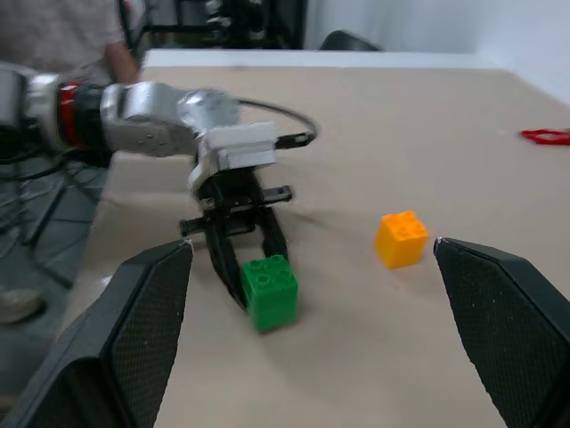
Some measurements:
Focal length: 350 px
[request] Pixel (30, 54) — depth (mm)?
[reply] 869mm
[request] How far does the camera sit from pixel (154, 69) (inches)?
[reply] 25.9in
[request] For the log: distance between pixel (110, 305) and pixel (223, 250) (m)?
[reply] 0.210m
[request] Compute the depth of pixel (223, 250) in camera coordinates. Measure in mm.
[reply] 272mm
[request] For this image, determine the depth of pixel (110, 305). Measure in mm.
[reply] 63mm
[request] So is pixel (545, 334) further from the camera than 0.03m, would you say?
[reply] yes
